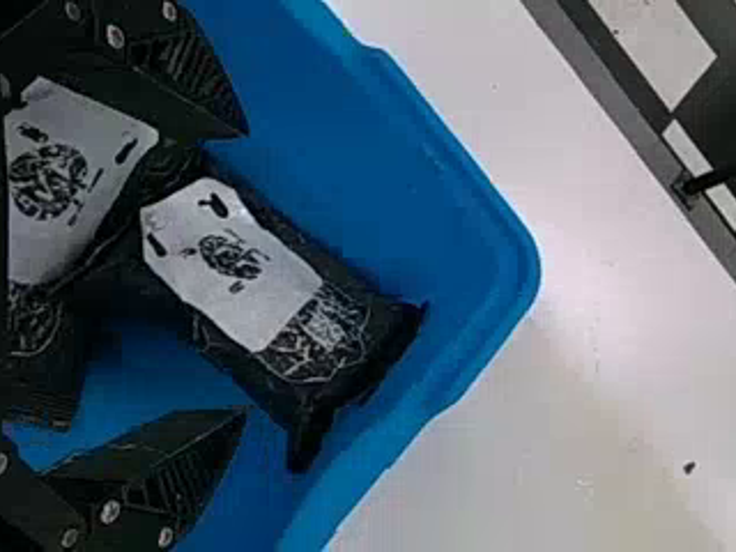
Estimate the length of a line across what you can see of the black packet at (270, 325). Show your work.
True span ≈ 10.4 cm
Opposite edges: (134, 223), (366, 397)
Apparent span = √((366 − 134)² + (397 − 223)²) = 290 px
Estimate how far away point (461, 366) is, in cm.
18.7
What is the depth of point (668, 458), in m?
0.312
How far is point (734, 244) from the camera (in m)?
1.604
